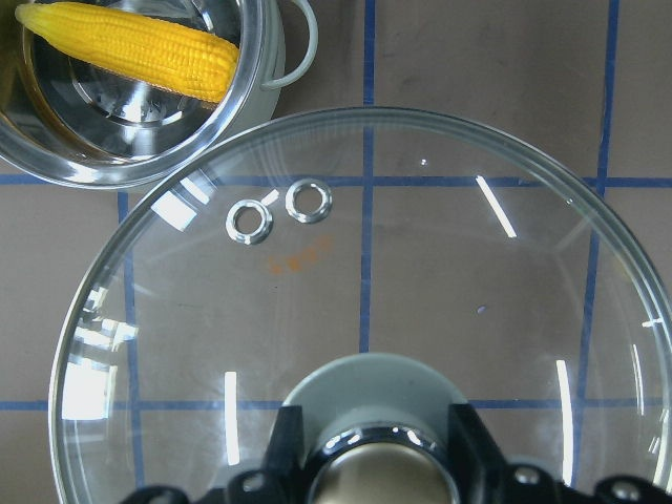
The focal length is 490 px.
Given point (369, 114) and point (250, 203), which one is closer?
point (369, 114)

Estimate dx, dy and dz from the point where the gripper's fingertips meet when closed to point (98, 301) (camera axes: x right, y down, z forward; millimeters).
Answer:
(-106, -39, 29)

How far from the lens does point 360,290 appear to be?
0.48 metres

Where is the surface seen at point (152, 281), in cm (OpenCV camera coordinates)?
(-8.2, 1.4, 21.1)

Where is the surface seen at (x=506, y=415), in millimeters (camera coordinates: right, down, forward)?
(168, 171, 497)

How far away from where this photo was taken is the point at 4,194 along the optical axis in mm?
476

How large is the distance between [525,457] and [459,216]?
0.25m

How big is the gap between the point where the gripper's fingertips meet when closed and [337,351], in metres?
0.32

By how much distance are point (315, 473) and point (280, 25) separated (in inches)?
13.13

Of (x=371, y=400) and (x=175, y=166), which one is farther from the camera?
(x=175, y=166)

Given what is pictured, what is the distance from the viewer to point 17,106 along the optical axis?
1.236 feet

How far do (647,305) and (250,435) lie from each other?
19.7 centimetres

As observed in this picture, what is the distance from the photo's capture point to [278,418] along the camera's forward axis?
0.14 meters

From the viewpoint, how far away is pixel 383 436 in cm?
12.6

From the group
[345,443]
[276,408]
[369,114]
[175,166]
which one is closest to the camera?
[345,443]

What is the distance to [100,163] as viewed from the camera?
36.0 centimetres

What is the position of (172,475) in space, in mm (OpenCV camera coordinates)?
(-81, 108, 232)

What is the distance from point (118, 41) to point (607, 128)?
44.8 centimetres

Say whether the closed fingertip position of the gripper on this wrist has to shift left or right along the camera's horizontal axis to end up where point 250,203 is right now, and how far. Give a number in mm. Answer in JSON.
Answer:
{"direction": "left", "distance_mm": 53}

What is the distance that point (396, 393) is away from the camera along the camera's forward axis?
0.14 m

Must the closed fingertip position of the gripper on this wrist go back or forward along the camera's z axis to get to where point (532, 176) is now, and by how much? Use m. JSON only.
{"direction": "forward", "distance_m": 0.036}

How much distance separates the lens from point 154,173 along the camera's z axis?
34.9 cm

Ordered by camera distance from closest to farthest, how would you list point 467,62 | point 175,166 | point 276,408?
point 276,408
point 175,166
point 467,62

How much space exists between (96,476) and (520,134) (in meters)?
0.45

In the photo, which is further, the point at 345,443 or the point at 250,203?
the point at 250,203

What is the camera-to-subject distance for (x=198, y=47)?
1.213 feet

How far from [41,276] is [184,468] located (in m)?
0.35
